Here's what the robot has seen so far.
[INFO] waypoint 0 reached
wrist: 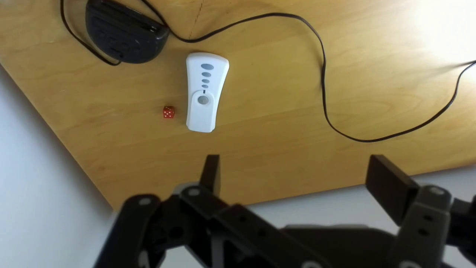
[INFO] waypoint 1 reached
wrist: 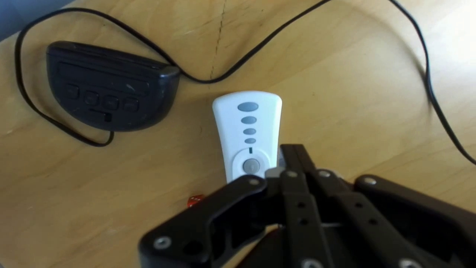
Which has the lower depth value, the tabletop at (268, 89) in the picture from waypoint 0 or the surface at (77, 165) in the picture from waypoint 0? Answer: The tabletop at (268, 89) in the picture from waypoint 0
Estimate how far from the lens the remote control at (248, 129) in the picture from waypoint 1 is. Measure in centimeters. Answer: 23.7 centimetres
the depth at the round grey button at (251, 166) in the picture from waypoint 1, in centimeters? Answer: 24.3 centimetres
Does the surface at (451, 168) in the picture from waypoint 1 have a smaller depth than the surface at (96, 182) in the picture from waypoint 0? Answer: Yes
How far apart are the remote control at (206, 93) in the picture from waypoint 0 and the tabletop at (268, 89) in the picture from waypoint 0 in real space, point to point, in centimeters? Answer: 10.3 centimetres
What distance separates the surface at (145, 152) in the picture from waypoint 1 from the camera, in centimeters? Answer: 26.7 centimetres
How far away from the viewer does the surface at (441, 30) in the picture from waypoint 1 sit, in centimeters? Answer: 25.6 centimetres
